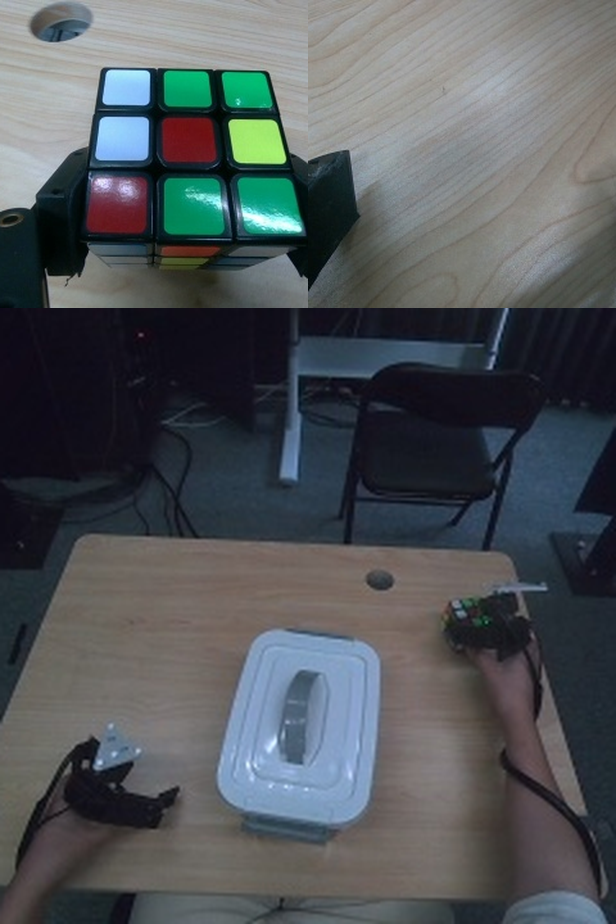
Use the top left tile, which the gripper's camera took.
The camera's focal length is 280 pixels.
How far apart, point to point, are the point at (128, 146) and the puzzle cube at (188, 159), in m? Approximately 0.015 meters.
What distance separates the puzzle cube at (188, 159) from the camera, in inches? Approximately 2.7 inches.
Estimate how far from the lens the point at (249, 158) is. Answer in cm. Approximately 7.0 centimeters.
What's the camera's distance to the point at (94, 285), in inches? Approximately 5.0 inches.
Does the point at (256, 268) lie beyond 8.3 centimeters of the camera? Yes.
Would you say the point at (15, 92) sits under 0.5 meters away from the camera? Yes.
